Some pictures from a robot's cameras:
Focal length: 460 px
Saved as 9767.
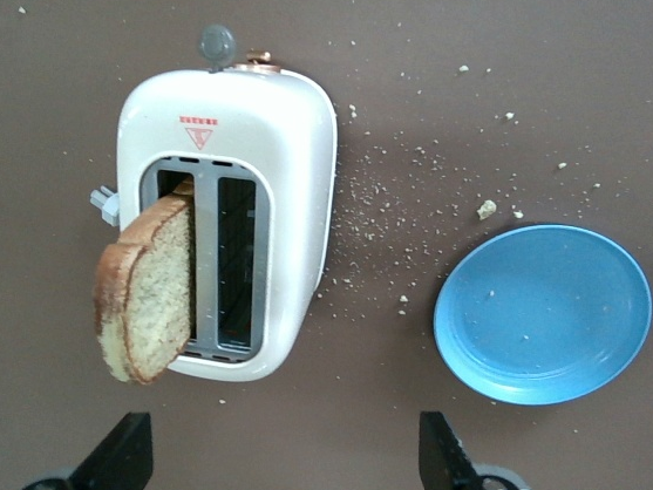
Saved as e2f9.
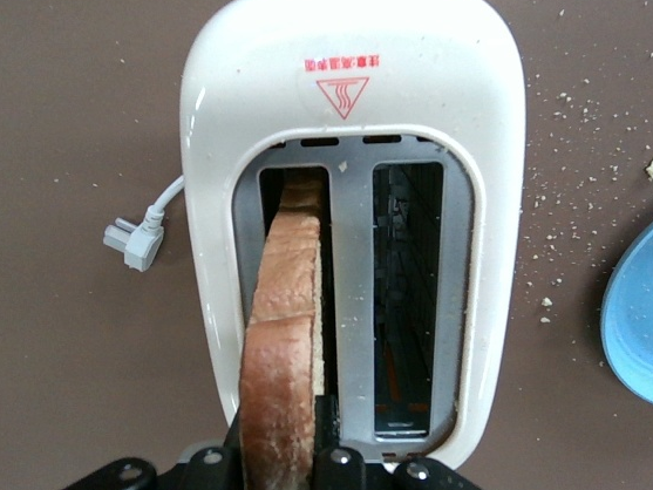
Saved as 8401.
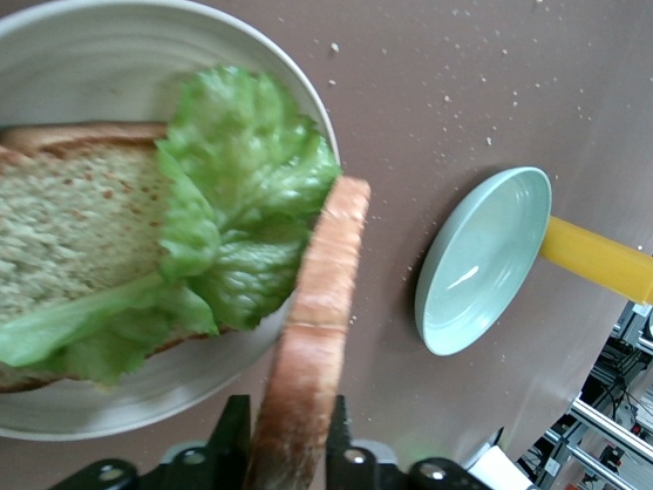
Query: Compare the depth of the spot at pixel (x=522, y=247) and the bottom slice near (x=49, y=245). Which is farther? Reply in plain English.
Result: When the spot at pixel (x=522, y=247) and the bottom slice near (x=49, y=245) are compared by camera distance, the farther is the spot at pixel (x=522, y=247).
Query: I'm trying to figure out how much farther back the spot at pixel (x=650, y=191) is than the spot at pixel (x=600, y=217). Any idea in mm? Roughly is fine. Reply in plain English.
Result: Subtracting the depth of the spot at pixel (x=600, y=217) from that of the spot at pixel (x=650, y=191) gives 153 mm.
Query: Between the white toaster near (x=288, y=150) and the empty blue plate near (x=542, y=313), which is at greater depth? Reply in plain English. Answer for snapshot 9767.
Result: Comparing how far the white toaster near (x=288, y=150) and the empty blue plate near (x=542, y=313) are from the camera, the farther is the empty blue plate.
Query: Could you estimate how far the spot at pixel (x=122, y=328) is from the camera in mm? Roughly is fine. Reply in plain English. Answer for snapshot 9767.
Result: The scene depth at the spot at pixel (x=122, y=328) is 243 mm.
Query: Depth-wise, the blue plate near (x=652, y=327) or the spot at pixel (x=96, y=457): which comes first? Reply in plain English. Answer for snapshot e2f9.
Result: Measured from the camera, the closer of the blue plate near (x=652, y=327) and the spot at pixel (x=96, y=457) is the blue plate near (x=652, y=327).
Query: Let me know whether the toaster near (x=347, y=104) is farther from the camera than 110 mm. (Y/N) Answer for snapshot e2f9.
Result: Y
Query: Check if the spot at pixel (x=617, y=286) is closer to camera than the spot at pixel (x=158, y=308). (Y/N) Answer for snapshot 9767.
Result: N
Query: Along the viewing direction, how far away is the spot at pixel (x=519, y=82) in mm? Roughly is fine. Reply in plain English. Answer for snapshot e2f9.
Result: The spot at pixel (x=519, y=82) has a depth from the camera of 156 mm.
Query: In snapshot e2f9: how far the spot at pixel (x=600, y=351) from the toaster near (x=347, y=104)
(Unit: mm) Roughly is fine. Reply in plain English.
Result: Taking depth into account, the spot at pixel (x=600, y=351) and the toaster near (x=347, y=104) are 338 mm apart.
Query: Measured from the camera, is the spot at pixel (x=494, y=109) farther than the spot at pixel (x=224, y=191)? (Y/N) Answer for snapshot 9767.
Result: Y
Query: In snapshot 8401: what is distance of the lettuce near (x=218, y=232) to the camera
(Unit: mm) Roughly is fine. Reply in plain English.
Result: Measured from the camera, the lettuce near (x=218, y=232) is 195 mm away.
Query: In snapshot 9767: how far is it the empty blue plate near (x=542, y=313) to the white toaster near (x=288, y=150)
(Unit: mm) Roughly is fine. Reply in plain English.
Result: A string stretched from the empty blue plate near (x=542, y=313) to the white toaster near (x=288, y=150) would measure 325 mm.
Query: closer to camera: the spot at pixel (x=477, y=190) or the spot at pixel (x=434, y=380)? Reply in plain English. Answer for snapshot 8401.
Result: In the comparison between the spot at pixel (x=477, y=190) and the spot at pixel (x=434, y=380), the closer to the camera is the spot at pixel (x=477, y=190).
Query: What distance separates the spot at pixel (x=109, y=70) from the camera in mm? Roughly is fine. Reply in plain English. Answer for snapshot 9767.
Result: The distance from the camera to the spot at pixel (x=109, y=70) is 426 mm.
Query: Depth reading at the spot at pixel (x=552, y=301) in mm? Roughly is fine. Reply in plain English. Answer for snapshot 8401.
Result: The z-distance from the camera to the spot at pixel (x=552, y=301) is 758 mm.
